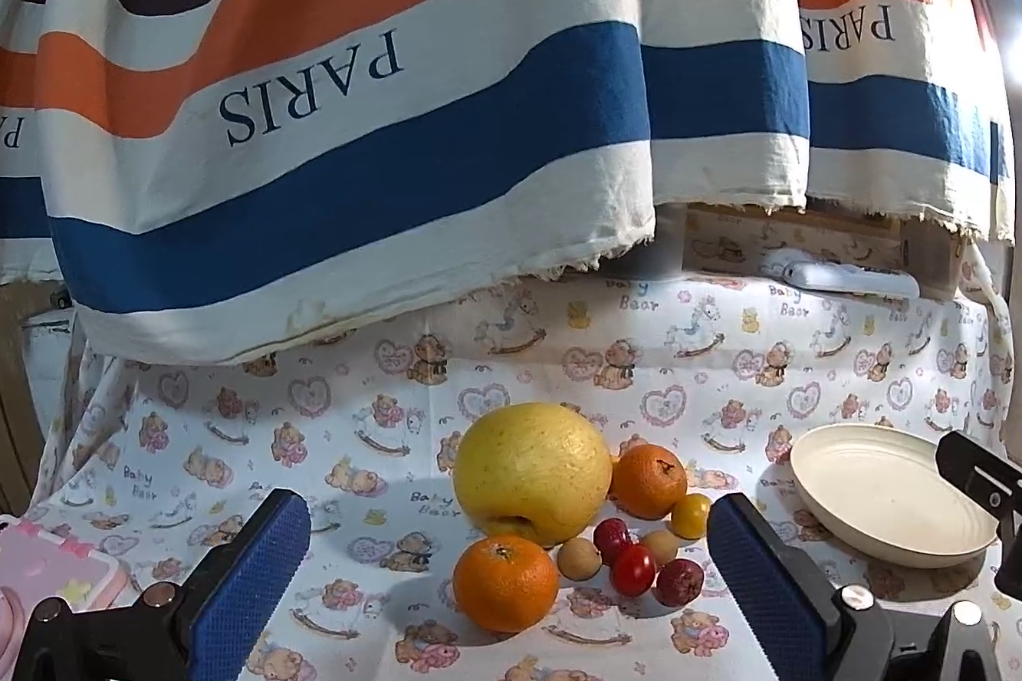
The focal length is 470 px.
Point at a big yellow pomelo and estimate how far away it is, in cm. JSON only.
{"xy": [530, 473], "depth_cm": 22.7}
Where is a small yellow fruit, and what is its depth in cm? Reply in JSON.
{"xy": [688, 518], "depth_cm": 25.8}
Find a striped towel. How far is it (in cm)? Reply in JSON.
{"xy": [271, 96], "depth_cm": 23.3}
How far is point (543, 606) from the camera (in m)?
0.195
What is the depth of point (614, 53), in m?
0.185
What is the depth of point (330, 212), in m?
0.249
